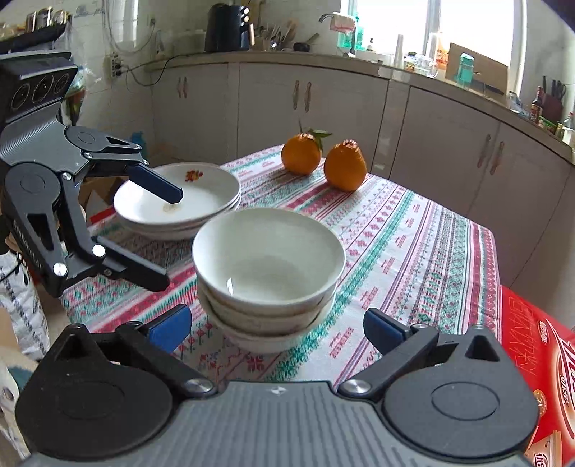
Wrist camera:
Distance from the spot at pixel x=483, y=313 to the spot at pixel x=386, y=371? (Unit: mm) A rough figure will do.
323

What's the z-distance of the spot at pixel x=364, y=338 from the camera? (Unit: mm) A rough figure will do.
241

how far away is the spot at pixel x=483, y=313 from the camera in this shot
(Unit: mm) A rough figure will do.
270

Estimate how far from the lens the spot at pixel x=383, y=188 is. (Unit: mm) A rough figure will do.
519

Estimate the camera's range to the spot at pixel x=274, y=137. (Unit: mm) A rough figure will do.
1262

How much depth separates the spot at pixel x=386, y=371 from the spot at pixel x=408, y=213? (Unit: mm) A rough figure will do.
387

